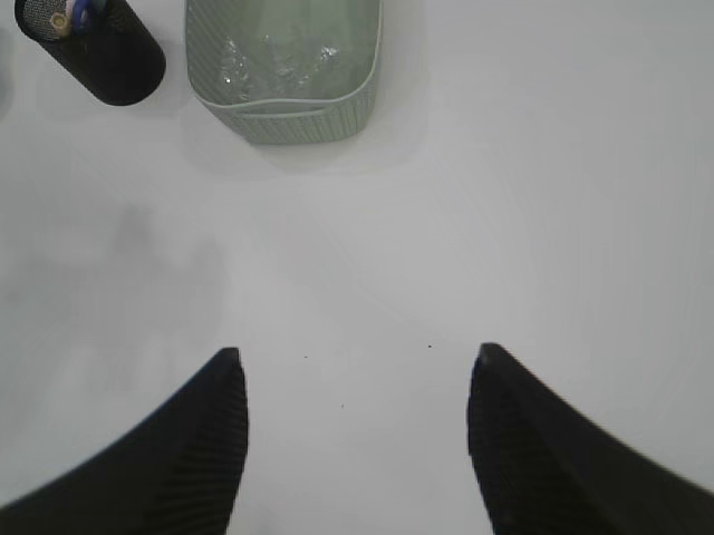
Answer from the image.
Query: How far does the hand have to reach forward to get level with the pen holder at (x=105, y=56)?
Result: Roughly 0.397 m
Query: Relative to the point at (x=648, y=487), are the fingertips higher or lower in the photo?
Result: Higher
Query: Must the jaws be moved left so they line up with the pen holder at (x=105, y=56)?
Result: Yes
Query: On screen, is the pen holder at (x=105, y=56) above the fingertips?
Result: Yes
